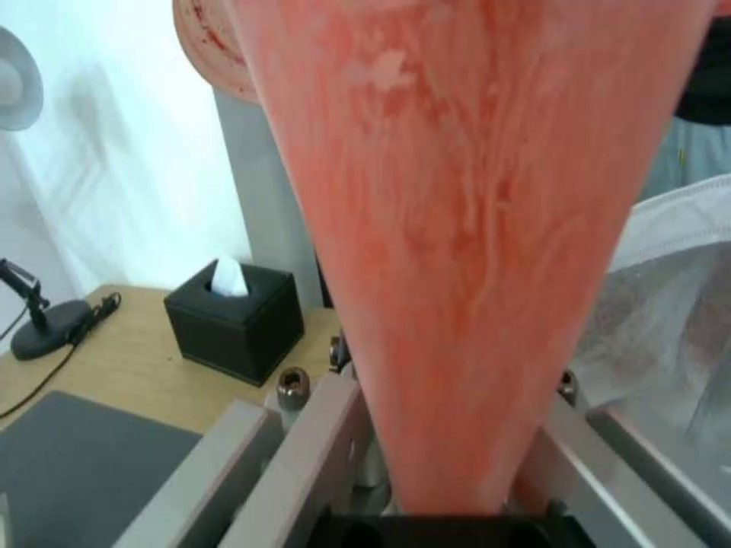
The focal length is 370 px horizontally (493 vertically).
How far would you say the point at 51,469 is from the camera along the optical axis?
0.53 metres

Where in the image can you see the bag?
(671,304)

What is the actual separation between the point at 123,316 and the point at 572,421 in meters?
0.96

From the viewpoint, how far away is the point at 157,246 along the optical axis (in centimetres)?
85.8

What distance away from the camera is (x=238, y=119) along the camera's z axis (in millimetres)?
701

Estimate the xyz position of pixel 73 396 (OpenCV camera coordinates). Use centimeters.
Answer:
(-51.4, 16.3, 64.2)

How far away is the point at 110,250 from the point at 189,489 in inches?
42.35

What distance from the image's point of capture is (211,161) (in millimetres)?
704

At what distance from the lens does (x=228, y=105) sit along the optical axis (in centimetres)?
67.6

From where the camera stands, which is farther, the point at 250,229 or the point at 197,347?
the point at 250,229

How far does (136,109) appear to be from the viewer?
73.0cm

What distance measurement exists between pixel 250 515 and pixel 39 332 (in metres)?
1.00

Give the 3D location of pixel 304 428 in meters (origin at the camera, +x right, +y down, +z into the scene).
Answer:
(-0.013, 0.024, 0.076)

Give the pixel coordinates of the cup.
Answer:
(471, 229)

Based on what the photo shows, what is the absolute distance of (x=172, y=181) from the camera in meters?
0.76

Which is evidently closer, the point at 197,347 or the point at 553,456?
the point at 553,456

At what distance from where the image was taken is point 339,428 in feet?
0.25

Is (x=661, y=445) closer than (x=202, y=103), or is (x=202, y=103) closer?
(x=661, y=445)

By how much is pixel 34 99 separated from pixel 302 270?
54.8 centimetres
